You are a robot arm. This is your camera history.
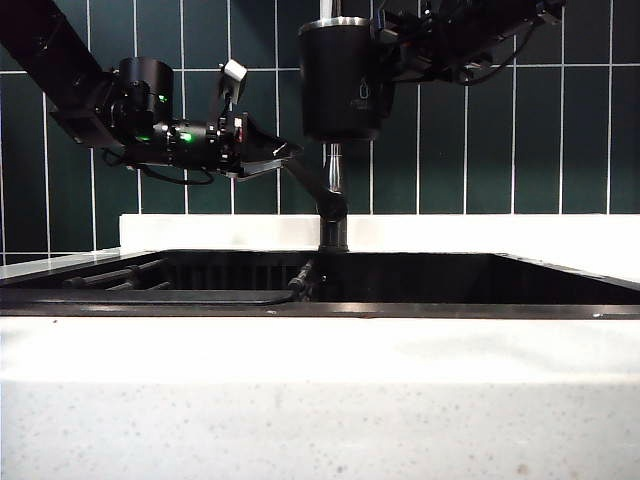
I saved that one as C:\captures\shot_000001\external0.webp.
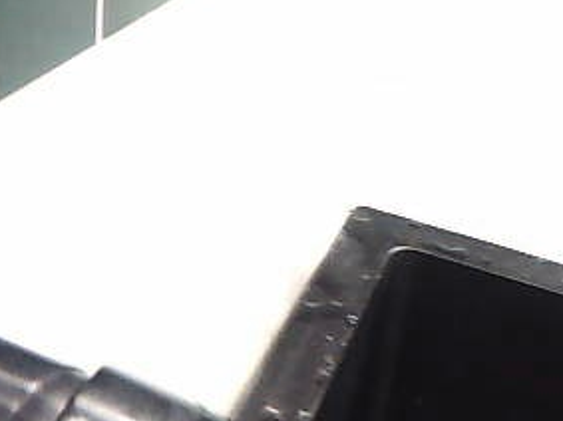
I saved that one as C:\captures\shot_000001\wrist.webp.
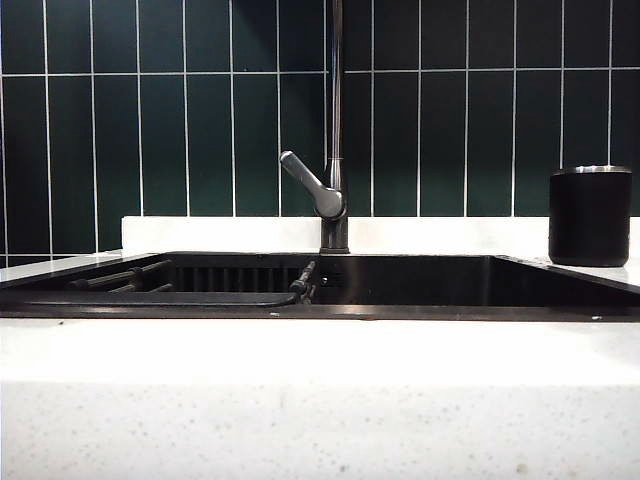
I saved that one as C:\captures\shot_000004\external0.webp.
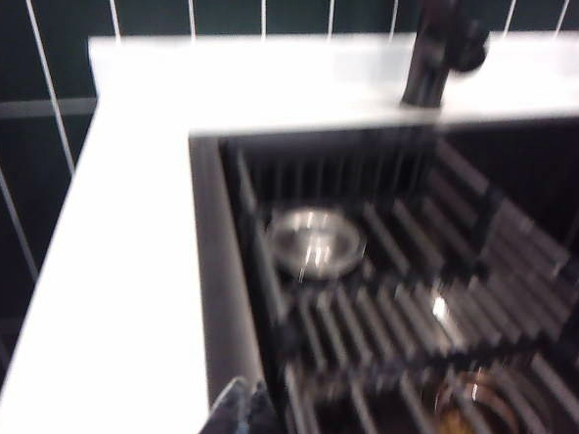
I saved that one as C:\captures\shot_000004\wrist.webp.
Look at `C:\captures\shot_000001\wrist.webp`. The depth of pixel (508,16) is 672 millimetres.
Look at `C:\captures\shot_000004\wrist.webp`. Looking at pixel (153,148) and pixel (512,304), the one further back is pixel (153,148).
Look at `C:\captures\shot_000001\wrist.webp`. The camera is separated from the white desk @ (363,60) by 570 millimetres.
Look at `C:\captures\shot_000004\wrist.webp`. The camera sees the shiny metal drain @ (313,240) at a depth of 374 millimetres.
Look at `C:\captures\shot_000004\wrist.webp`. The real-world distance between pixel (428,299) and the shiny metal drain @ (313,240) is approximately 103 millimetres.
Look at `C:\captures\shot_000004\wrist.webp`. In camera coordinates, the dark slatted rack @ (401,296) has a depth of 344 millimetres.
